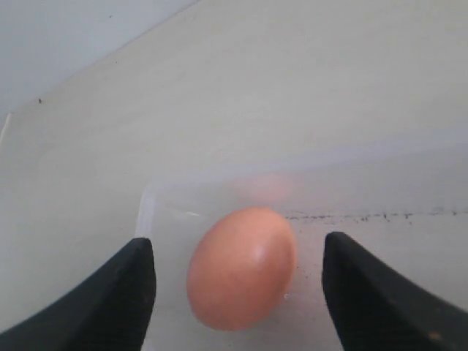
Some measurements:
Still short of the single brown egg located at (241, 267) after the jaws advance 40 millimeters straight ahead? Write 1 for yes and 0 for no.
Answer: 0
